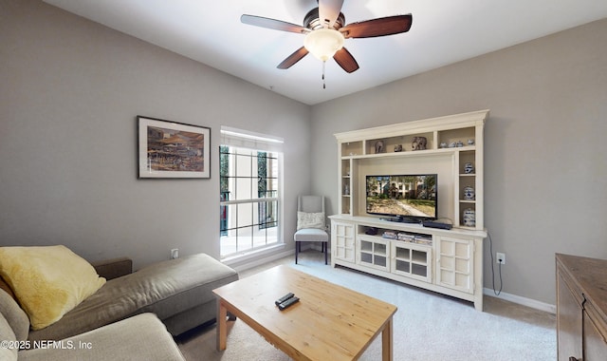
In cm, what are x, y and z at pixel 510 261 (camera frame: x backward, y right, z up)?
(-240, 223, -87)

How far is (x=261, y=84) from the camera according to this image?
3314 mm

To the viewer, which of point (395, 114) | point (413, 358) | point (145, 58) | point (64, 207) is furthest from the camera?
point (395, 114)

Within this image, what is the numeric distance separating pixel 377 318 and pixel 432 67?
2.96 m

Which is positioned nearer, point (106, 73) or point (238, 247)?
point (106, 73)

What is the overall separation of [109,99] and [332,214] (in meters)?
3.28

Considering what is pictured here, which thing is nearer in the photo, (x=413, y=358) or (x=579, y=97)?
(x=413, y=358)

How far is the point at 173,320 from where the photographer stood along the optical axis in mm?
1740

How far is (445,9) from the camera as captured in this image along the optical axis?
1.85m

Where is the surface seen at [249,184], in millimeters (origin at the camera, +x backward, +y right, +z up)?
(-3475, -833, -66)

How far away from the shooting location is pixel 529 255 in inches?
91.0

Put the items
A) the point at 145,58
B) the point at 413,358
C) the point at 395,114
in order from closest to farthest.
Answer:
the point at 413,358 → the point at 145,58 → the point at 395,114

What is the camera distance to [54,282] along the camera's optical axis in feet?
4.62

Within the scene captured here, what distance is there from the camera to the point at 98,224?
2070 millimetres

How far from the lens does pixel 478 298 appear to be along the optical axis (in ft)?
7.23

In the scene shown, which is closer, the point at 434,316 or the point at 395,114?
the point at 434,316

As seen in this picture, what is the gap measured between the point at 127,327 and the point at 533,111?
3.83 meters

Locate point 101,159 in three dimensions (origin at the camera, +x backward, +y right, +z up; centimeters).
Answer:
(-208, -189, 20)

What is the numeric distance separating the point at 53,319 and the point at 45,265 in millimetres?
359

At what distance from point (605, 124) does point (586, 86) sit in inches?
15.1

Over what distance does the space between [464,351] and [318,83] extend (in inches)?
129

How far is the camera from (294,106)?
394cm

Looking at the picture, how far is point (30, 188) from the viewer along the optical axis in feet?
5.86
